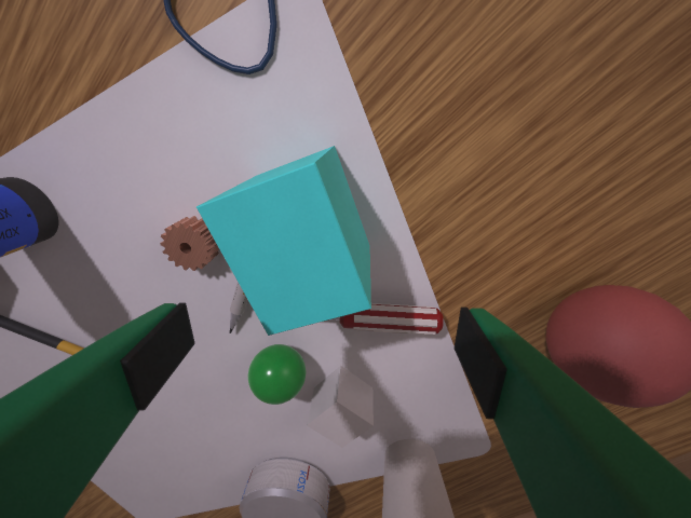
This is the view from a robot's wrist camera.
Prompt: How far off is the screwdriver at (395, 319) from whoever took this picture in millimeters? No need to be exact.
Response: 209 millimeters

Prompt: Tell me how far into the scene the pen at (39, 336) sits, measured from the camera. (Unit: millimeters) No need to be exact.
Response: 253 millimeters

Prompt: Need the farther of the can at (285, 490) and the block at (295, 243) from the camera.
Response: the can

Prompt: What's the camera depth reading for the ball at (276, 373) in millimeters? No need to be exact.
Response: 213 millimeters

Prompt: Has the gear at (193, 236) got more than 390 millimeters of space between it and the camera?
Response: no

Prompt: Quick one: depth of the surface at (134, 38) in millimeters? No need to be exact.
Response: 167 millimeters

